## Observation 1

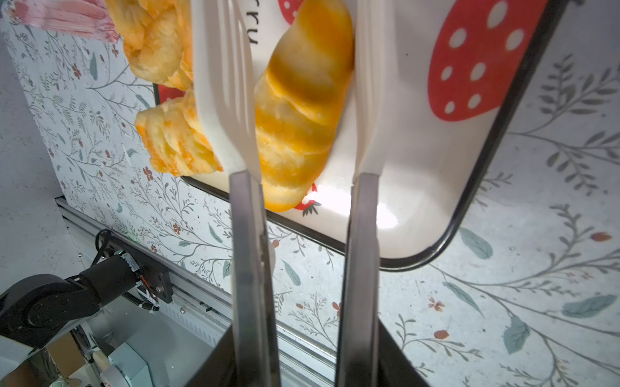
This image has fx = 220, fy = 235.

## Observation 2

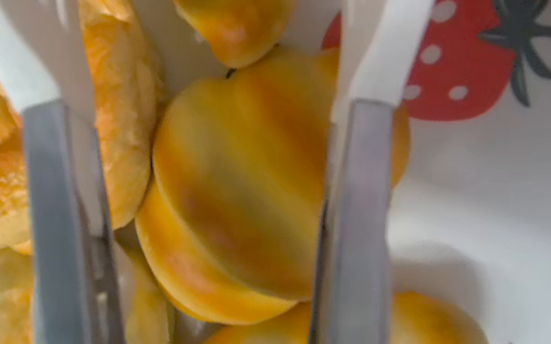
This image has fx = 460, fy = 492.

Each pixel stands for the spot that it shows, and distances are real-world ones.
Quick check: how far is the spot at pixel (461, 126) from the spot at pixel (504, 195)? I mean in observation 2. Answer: Around 0.023 m.
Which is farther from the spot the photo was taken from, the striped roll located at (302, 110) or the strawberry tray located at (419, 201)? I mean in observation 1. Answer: The strawberry tray is farther.
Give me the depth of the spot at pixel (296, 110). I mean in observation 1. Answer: Looks like 0.113 m.
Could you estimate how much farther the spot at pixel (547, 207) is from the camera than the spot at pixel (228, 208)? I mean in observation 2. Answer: That's about 0.036 m.
